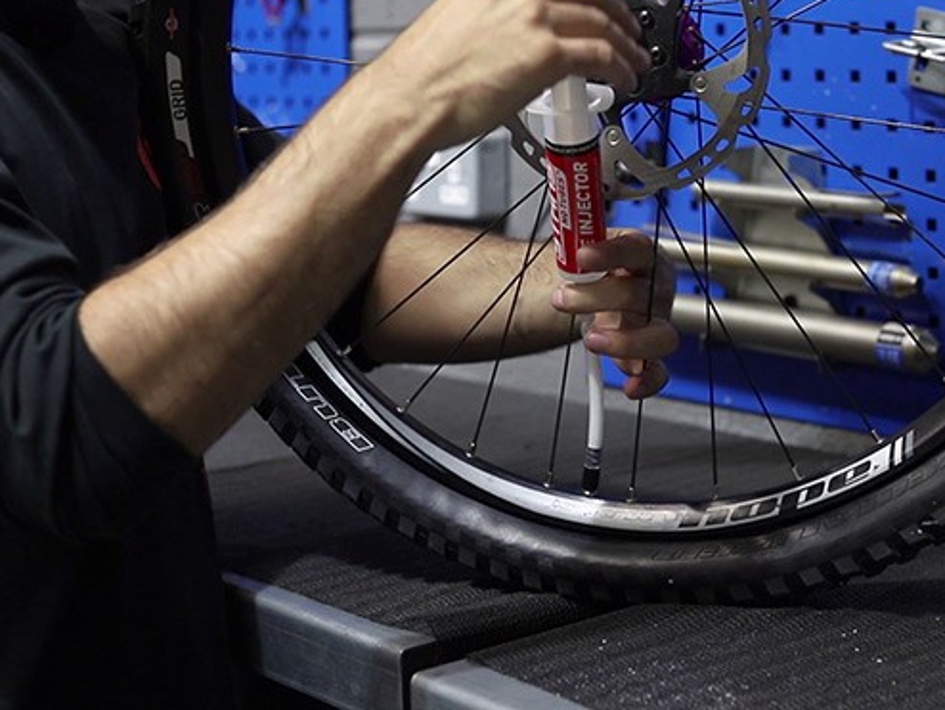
what is distance of the red syringe label to the camera
[a] 3.2 meters
[b] 1.6 meters
[b]
Depth reading at the spot at pixel (773, 192)?
[a] 3.9 meters
[b] 2.0 meters
[c] 7.6 meters
[b]
Where along the depth axis is the spot at pixel (211, 4), counting from the camera?
[a] 2.5 meters
[b] 1.7 meters
[c] 1.2 meters
[b]
Which is closer: the spot at pixel (504, 500), the spot at pixel (798, 330)?
[a] the spot at pixel (504, 500)
[b] the spot at pixel (798, 330)
[a]
How far is the spot at pixel (773, 192) to the spot at pixel (504, 500)?
[a] 0.9 meters
[b] 0.4 meters
[b]
